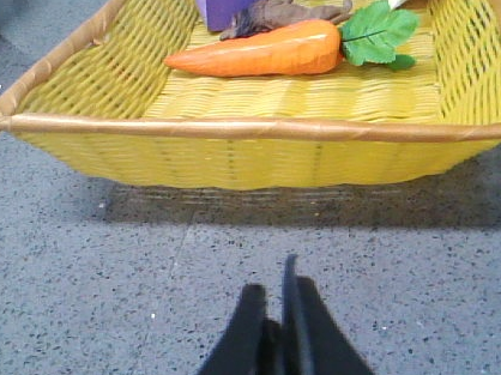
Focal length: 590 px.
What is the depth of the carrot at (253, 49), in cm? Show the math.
Actual span: about 13.2 cm
Opposite edges: (176, 53), (339, 45)
Span in the image = sqrt((339 - 176)^2 + (53 - 45)^2) = 163 px
Depth = focal length * actual span / span in the image = 590 * 13.2 / 163 = 47.8 cm
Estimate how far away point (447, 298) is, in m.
0.29
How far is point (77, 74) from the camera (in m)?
0.39
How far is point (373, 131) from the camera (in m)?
0.28
